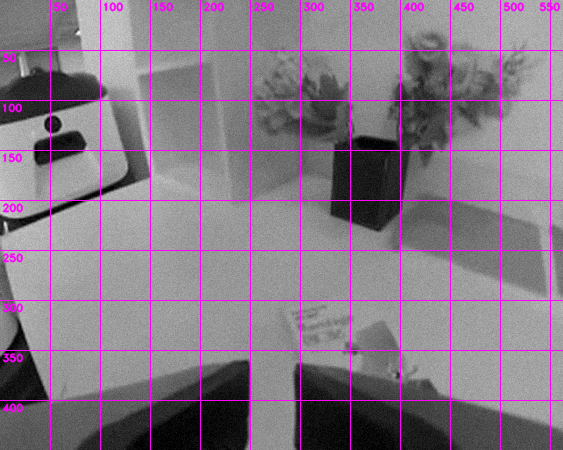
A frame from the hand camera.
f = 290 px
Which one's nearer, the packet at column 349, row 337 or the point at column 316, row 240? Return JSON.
{"estimate": "packet at column 349, row 337"}
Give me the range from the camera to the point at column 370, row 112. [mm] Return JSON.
{"estimate_mm": 529}
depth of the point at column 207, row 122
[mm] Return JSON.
{"estimate_mm": 733}
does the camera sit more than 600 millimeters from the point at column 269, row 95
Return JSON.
{"estimate": false}
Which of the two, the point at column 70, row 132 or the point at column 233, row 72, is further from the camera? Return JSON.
{"estimate": "point at column 70, row 132"}
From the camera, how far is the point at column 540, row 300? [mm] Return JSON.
{"estimate_mm": 263}
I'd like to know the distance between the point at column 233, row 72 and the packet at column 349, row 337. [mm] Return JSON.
{"estimate_mm": 412}
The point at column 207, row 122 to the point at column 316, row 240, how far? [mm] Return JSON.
{"estimate_mm": 499}
